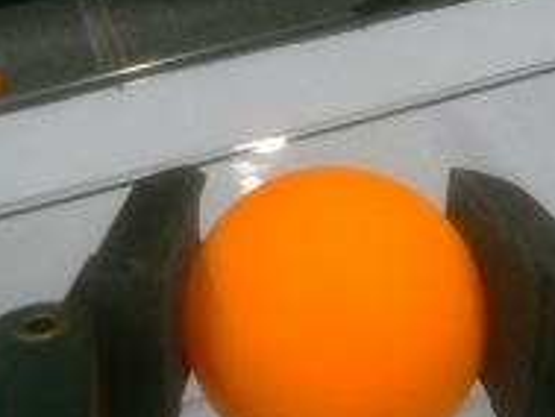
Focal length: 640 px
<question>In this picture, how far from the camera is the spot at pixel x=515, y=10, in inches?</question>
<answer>The estimated depth of the spot at pixel x=515, y=10 from the camera is 13.1 in.</answer>
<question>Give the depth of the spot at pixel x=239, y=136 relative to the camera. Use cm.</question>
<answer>The spot at pixel x=239, y=136 sits 27.6 cm from the camera.</answer>
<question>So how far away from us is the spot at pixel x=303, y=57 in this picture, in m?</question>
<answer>From the lens, the spot at pixel x=303, y=57 is about 0.306 m away.</answer>
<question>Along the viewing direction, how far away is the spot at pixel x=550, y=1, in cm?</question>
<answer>Measured from the camera, the spot at pixel x=550, y=1 is 33.8 cm away.</answer>
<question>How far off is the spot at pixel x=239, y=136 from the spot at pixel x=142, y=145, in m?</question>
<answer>The spot at pixel x=142, y=145 and the spot at pixel x=239, y=136 are 0.042 m apart.</answer>
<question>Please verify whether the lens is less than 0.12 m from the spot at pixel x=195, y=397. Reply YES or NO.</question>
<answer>NO</answer>
